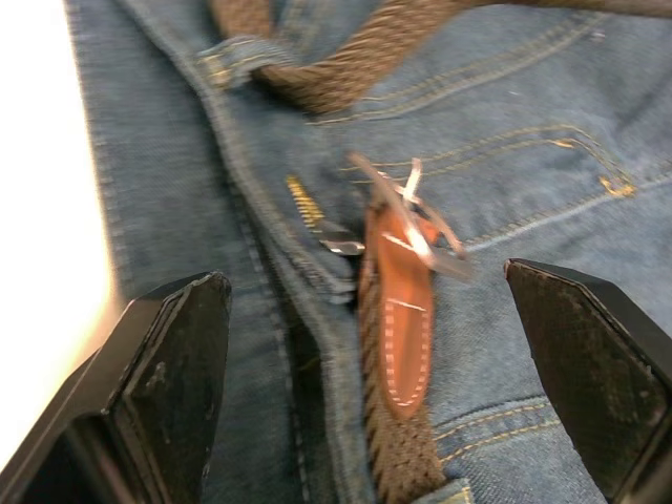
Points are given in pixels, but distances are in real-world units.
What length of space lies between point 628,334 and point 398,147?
0.114m

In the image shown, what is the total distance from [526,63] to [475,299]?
128mm

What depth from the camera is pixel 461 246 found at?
0.488ft

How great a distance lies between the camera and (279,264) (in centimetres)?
12.1

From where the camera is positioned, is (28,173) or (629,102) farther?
(629,102)

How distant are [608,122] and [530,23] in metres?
0.063

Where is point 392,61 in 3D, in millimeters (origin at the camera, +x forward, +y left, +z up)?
(155, -21, 70)

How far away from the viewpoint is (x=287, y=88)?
142 millimetres

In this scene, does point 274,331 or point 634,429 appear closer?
point 634,429

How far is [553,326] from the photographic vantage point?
0.269 ft

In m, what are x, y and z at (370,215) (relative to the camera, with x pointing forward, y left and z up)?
(0.124, -0.010, 0.009)

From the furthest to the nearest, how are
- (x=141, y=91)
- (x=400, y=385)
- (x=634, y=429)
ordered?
1. (x=141, y=91)
2. (x=400, y=385)
3. (x=634, y=429)

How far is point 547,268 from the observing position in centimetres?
8.8

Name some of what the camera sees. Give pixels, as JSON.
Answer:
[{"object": "square silver buckle", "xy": [416, 215]}]

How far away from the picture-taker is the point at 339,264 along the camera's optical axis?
0.121 metres

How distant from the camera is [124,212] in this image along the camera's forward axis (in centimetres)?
12.8

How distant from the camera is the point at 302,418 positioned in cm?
11.1

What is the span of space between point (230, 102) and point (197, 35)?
3.2 centimetres
